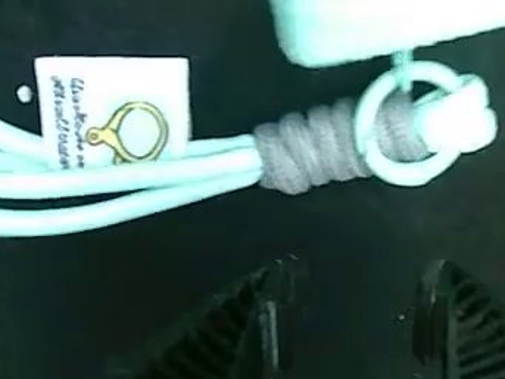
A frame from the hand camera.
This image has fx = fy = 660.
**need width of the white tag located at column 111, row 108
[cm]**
3.1 centimetres

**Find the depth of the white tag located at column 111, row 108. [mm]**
139 millimetres

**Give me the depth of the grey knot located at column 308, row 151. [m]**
0.137 metres

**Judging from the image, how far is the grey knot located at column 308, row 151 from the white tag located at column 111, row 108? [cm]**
4.2 centimetres

